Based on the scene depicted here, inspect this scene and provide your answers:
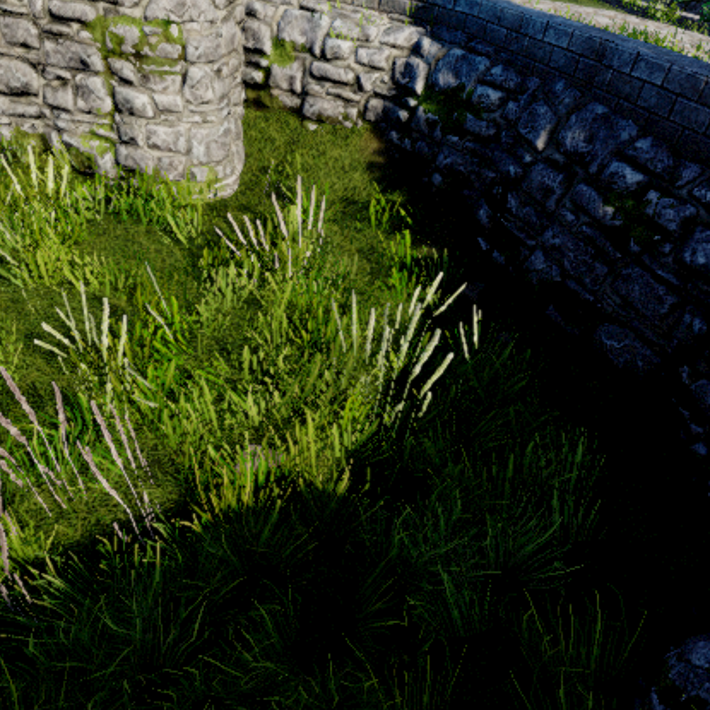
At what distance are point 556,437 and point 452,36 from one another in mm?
4727

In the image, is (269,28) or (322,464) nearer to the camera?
(322,464)

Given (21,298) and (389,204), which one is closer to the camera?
(21,298)

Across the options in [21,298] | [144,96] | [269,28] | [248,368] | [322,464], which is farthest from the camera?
[269,28]

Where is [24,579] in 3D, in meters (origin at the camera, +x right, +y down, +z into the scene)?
(-1.98, 1.33, 3.32)

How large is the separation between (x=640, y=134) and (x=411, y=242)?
2566 mm

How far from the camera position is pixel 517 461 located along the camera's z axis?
4280mm

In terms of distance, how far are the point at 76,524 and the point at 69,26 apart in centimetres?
578

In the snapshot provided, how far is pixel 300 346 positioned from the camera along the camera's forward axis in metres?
5.16

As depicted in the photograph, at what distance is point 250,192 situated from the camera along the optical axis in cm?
724

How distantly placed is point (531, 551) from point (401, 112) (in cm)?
514

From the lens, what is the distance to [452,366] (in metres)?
5.00

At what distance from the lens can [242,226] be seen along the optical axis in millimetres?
6686

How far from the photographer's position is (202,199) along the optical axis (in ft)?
22.7

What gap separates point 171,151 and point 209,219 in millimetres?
977

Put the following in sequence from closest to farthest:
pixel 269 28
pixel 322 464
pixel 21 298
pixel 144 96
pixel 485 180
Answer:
pixel 322 464, pixel 21 298, pixel 485 180, pixel 144 96, pixel 269 28

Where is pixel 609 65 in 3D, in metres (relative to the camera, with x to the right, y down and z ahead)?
(2.25, -2.57, 4.76)

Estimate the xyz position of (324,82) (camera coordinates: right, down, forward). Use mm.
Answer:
(-404, -3512, 6835)

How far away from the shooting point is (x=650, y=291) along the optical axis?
4388 millimetres

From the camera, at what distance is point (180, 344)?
15.7 feet

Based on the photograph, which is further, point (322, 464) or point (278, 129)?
point (278, 129)

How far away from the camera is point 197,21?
604 centimetres

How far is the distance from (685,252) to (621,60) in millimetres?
1860
